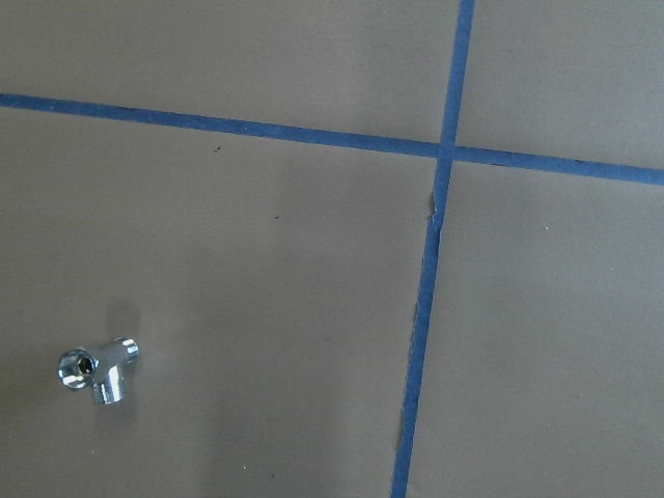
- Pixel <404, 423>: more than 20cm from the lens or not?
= Yes.
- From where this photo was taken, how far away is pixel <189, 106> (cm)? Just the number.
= 34.7
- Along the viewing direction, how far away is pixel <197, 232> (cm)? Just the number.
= 34.4
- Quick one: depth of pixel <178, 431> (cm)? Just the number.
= 34.0
